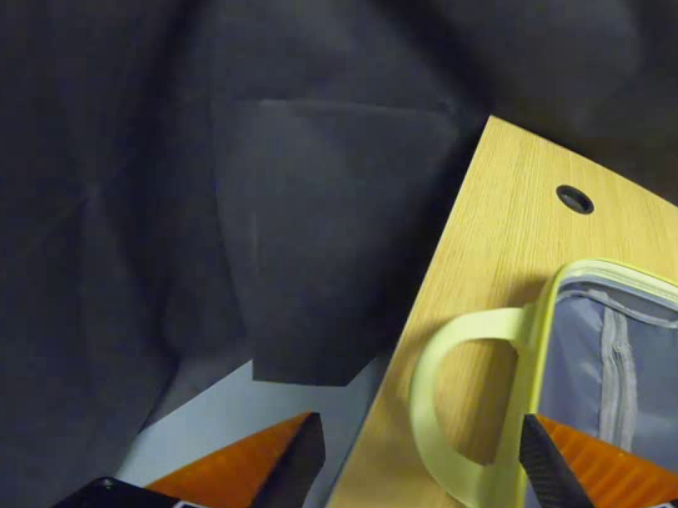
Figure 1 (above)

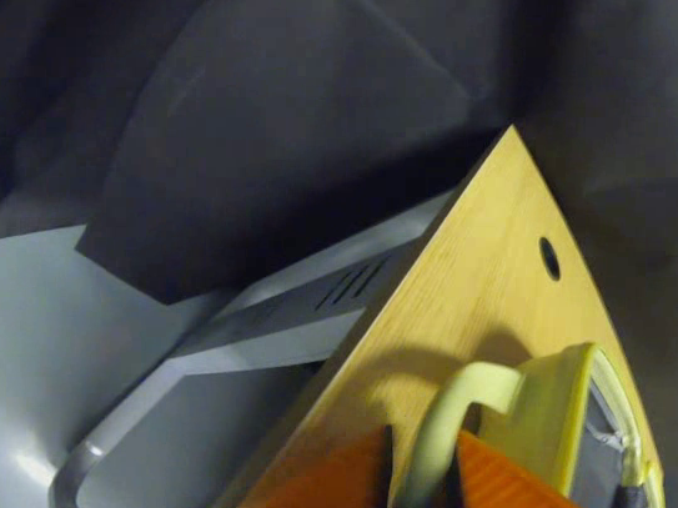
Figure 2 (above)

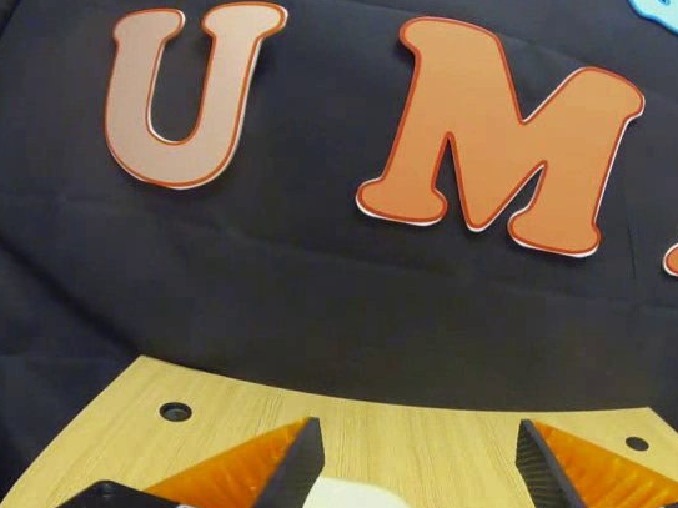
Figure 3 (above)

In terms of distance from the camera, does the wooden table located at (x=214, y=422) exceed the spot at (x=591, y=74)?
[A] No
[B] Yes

B

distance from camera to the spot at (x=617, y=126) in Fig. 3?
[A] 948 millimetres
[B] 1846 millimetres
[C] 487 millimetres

C

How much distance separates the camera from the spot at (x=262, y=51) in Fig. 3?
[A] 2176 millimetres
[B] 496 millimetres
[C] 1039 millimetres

B

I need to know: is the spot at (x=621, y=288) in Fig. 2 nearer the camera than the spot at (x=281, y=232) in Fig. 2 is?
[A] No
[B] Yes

B

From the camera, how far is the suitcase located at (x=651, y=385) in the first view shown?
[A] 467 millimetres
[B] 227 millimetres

B

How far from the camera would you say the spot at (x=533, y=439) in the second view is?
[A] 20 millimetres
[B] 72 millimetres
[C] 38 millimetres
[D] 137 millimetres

D

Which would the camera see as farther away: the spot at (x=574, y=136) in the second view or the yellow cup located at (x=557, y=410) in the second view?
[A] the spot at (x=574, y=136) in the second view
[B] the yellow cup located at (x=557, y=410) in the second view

A

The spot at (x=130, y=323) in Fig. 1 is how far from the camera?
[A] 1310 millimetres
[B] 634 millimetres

B

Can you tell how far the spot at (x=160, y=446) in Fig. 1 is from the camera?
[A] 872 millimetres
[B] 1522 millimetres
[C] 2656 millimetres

A

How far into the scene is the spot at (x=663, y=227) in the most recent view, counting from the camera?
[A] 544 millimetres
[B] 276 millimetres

A

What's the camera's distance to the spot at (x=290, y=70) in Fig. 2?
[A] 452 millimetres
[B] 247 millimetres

A

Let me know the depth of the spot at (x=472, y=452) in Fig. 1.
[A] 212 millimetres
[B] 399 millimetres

A

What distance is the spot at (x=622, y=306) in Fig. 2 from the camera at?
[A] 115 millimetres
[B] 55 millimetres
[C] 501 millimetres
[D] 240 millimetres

C

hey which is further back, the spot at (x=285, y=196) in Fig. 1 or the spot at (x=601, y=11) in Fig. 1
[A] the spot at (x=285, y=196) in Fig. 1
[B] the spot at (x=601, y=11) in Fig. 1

A

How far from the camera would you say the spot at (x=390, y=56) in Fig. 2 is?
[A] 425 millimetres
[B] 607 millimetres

A

